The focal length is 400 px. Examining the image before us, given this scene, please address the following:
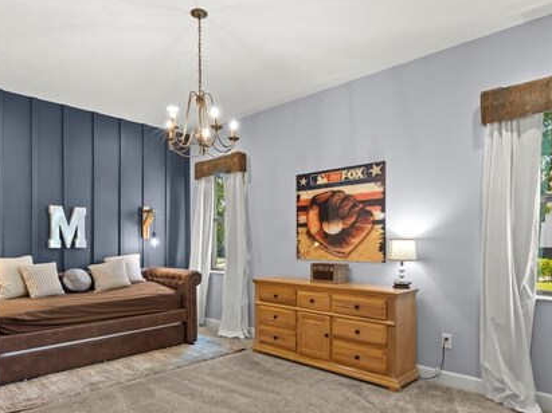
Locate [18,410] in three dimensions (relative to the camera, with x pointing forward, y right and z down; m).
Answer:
(2.68, -1.86, 1.47)

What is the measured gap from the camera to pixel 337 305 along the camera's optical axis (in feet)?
11.9

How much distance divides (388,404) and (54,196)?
14.4 feet

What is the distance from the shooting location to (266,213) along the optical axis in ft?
16.5

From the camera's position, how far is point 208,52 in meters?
3.71

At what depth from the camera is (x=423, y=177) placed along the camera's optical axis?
12.1 feet

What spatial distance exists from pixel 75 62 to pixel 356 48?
8.63ft

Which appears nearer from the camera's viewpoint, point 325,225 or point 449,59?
point 449,59

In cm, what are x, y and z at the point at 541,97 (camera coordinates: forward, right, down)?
(302, 193, -78)

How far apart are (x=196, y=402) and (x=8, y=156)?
360 centimetres

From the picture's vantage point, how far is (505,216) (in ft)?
10.2

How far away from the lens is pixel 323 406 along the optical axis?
2834 millimetres

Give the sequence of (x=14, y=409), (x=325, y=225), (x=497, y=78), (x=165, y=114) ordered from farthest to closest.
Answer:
(x=165, y=114) → (x=325, y=225) → (x=497, y=78) → (x=14, y=409)

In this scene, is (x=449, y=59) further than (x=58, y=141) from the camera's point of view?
No

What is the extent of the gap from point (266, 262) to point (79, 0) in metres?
3.25

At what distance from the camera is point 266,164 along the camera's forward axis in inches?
199

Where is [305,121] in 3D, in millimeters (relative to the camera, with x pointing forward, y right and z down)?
(4685, 334, -971)

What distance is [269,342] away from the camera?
4172 millimetres

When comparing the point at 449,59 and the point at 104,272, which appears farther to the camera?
the point at 104,272

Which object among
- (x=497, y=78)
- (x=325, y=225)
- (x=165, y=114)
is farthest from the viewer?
(x=165, y=114)

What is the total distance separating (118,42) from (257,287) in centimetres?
274

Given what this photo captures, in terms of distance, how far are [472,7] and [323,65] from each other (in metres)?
1.35

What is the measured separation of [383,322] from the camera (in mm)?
3294
